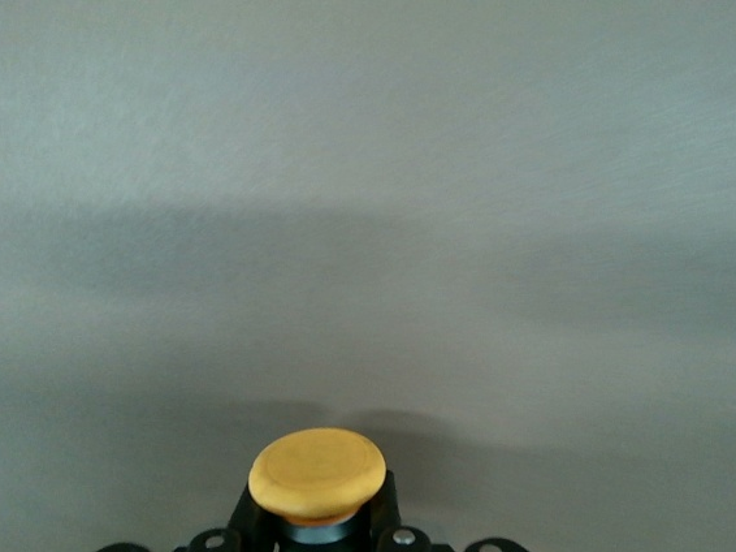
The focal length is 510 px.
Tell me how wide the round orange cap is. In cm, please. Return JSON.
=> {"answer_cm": 3.8}
